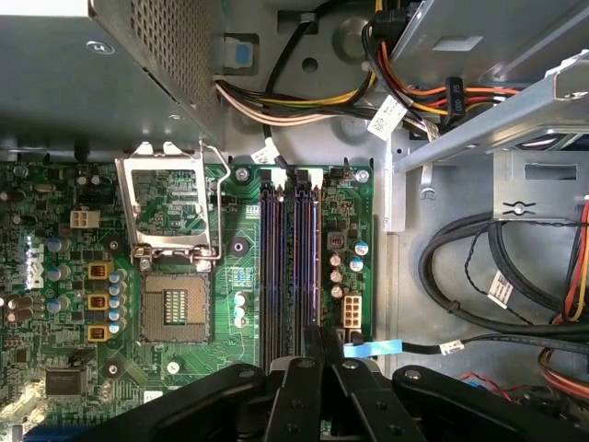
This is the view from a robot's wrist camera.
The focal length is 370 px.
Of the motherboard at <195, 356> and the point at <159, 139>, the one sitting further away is the motherboard at <195, 356>.
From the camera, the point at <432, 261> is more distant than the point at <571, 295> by 5.2 cm.
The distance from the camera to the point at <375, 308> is 23.0 cm.
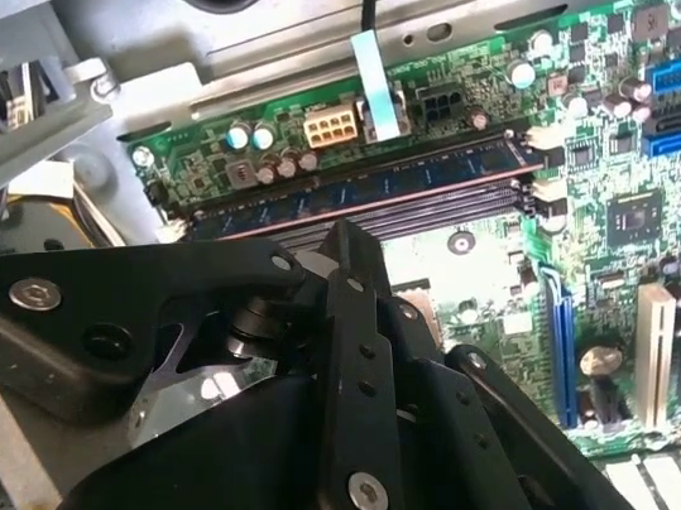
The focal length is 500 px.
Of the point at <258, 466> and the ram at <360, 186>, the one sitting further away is the ram at <360, 186>.
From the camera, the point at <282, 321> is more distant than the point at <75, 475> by 5.0 cm.
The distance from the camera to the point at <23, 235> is 23.6 cm.
